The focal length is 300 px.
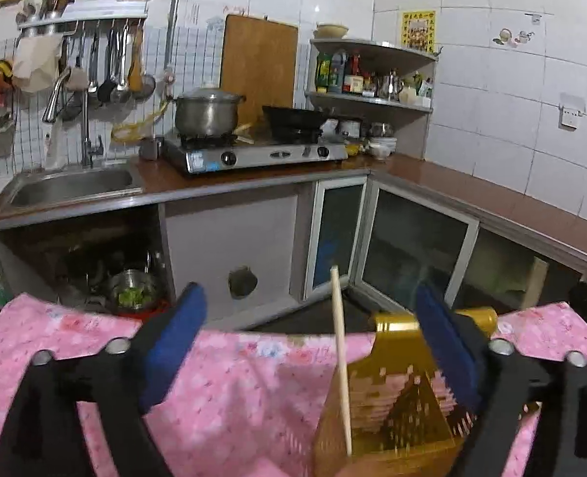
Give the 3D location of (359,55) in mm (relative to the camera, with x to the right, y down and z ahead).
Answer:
(370, -1028, 1440)

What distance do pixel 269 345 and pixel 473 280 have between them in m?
1.001

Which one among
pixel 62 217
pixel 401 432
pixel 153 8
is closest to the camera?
pixel 401 432

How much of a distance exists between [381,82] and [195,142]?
1091mm

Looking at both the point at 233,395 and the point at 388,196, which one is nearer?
the point at 233,395

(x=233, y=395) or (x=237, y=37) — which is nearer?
(x=233, y=395)

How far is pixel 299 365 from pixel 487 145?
1.551 meters

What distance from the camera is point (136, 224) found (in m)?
0.896

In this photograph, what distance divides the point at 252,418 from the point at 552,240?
100.1 centimetres

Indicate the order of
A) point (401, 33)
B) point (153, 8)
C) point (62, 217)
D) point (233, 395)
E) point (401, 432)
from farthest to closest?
point (401, 33)
point (153, 8)
point (62, 217)
point (233, 395)
point (401, 432)

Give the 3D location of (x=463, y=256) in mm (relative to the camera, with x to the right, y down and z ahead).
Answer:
(648, 85, 1023)

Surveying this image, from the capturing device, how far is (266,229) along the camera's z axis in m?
1.190

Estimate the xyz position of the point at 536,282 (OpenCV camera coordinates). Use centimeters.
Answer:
(87.8, 19.0, 82.3)

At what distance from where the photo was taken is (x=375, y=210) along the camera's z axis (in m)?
1.347

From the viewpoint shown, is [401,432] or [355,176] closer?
[401,432]

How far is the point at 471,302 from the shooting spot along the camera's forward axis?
41.80 inches

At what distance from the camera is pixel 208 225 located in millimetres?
1014

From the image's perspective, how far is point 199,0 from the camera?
3.372 feet

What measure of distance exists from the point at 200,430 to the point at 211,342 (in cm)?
12.7

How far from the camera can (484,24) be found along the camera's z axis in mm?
1066

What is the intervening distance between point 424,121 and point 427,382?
5.679 ft

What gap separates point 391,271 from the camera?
1.391m

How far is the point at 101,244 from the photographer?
822 mm
